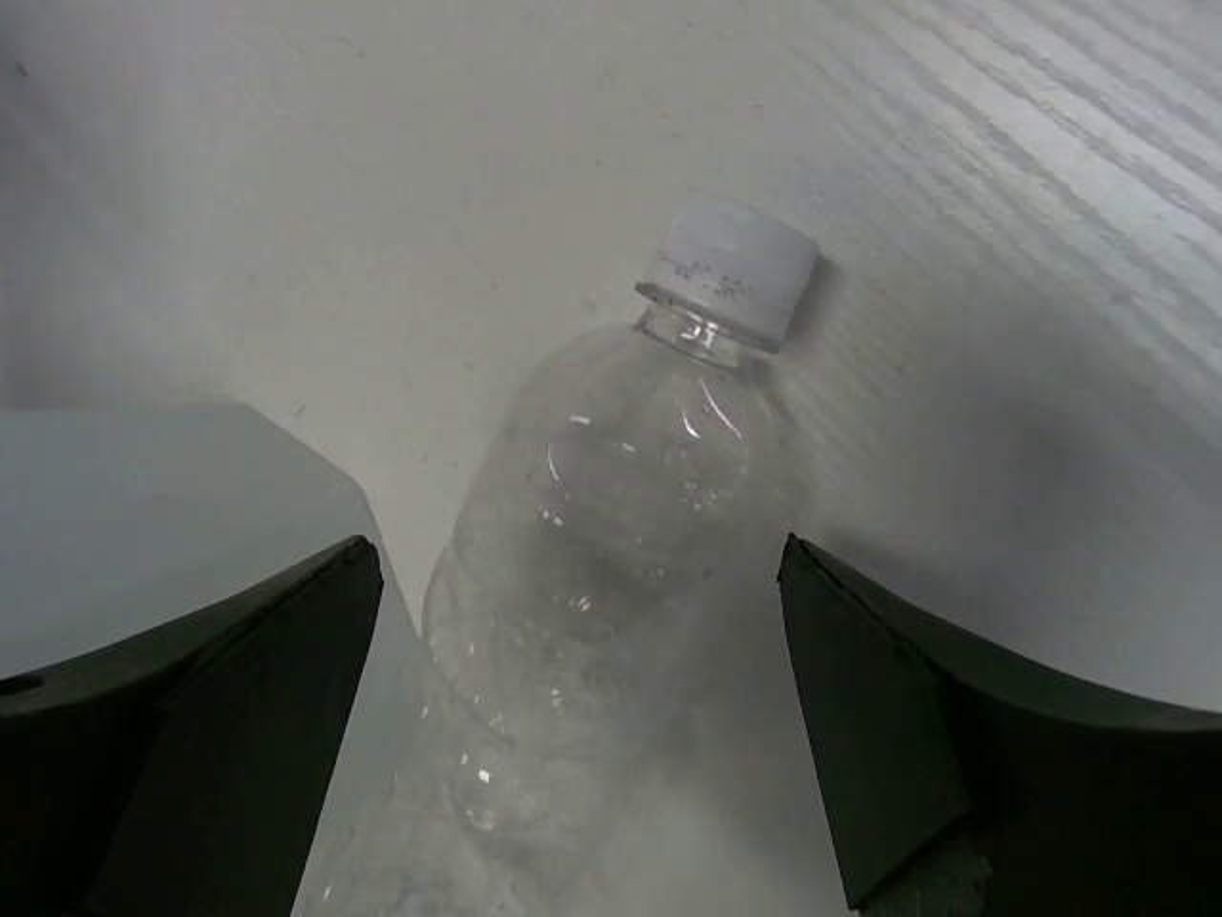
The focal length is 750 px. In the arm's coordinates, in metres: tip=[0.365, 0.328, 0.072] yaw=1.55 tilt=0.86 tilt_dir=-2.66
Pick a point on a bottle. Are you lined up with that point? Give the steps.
Bottle: at (621, 514)
Where the gripper would land if lowered straight down: (671, 512)
Error right in the picture ≈ -0.014 m
Error up in the picture ≈ -0.002 m
Picture right, in the arm's axes = (cos(yaw), sin(yaw)) = (cos(1.55), sin(1.55)) = (0.021, 1.000)
Picture up, in the arm's axes = (-sin(yaw), cos(yaw)) = (-1.000, 0.021)
Move = error right × picture right + error up × picture up = -0.014 × (0.021, 1.000) + (-0.002) × (-1.000, 0.021) = (0.002, -0.014) m
New position = tip + move = (0.365, 0.328) + (0.002, -0.014) = (0.367, 0.314) m
Length of the move = √(0.002² + (-0.014)²) = 0.014 m
Lined up (within 0.02 m)? 0.014 < 0.02, so yes
